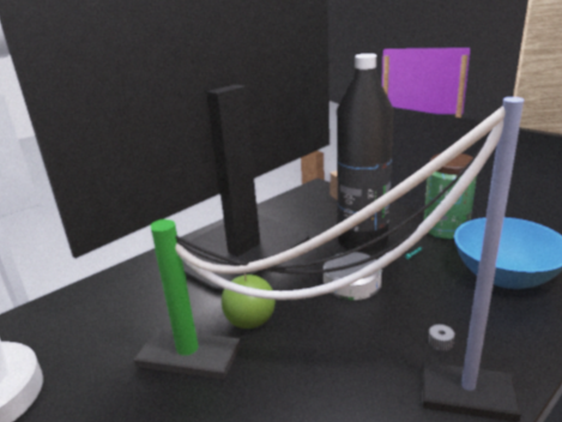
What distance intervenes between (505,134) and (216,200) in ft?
8.55

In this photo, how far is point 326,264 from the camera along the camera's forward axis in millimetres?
696

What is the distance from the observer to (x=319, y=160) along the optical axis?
2.85 metres

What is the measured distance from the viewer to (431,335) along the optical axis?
571 millimetres

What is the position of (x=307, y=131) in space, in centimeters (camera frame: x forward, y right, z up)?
(87.7, 5.0, 15.0)

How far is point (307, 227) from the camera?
881 mm

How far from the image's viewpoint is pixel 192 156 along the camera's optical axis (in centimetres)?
69.1

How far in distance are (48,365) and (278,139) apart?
488mm

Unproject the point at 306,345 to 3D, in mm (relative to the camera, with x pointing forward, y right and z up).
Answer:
(592, 32, -171)

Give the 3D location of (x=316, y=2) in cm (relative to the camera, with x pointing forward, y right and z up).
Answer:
(80.8, 6.2, 35.8)

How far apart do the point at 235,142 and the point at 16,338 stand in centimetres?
41.0

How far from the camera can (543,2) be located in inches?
48.49

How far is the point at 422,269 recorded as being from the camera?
2.395ft

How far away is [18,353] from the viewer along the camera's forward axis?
56.6 centimetres

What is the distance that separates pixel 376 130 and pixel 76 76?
0.41m

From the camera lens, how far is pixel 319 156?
2839 mm
